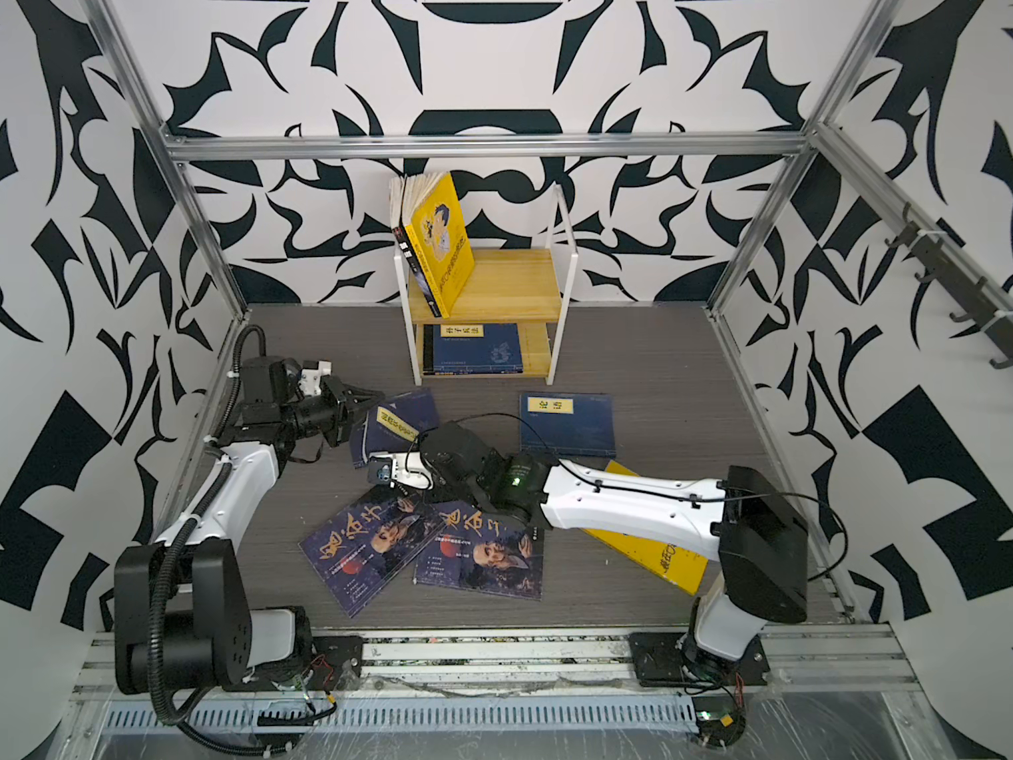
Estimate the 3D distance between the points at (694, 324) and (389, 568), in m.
0.919
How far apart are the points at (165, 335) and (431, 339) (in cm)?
52.5
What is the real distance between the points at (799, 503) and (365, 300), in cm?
103.4
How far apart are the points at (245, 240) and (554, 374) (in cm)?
74.8
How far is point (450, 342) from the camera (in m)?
1.084
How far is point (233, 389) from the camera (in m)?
0.678
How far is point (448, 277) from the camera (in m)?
0.923
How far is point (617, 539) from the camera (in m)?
0.873
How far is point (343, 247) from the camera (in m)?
1.162
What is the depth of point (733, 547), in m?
0.429
